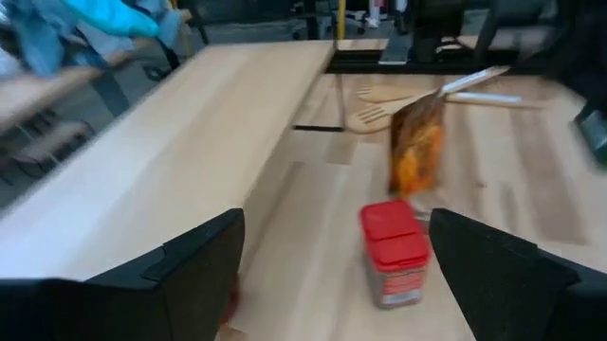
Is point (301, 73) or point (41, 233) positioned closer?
point (41, 233)

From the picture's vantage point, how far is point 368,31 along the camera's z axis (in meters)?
2.82

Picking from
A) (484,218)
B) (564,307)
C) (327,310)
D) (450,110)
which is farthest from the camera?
(450,110)

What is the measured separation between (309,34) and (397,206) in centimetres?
223.3

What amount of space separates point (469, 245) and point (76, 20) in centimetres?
131.8

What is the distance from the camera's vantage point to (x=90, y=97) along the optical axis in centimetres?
277.4

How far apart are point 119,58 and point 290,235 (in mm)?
1070

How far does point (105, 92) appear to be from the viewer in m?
1.41

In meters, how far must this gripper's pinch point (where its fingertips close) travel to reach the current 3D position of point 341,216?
0.28

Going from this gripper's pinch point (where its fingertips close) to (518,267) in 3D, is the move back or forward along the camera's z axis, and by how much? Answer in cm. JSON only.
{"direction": "back", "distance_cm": 4.2}

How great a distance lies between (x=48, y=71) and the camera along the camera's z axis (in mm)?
949

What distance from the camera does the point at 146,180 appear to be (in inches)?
10.03

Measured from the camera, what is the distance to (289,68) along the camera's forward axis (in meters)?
0.37

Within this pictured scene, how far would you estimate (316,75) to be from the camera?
13.80 inches

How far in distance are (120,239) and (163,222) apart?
30 mm

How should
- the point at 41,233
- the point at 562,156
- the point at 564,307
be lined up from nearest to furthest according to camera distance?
the point at 564,307 → the point at 41,233 → the point at 562,156

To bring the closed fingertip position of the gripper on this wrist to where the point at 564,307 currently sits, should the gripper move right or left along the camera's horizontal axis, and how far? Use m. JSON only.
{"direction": "right", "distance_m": 0.038}

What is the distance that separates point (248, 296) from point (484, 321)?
0.28m

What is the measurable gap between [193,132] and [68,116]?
9.633 ft

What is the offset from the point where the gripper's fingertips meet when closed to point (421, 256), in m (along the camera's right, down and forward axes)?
(0.081, 0.046, 0.133)

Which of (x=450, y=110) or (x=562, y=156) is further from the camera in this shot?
(x=450, y=110)

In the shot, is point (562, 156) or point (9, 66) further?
point (9, 66)

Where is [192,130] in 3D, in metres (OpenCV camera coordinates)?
(-0.113, -0.043, 0.301)

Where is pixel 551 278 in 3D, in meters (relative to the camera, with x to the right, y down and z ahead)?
(0.049, 0.021, 0.060)

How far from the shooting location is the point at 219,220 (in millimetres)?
94

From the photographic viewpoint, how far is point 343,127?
518mm

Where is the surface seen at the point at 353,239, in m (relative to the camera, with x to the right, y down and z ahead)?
(0.054, 0.075, 0.356)
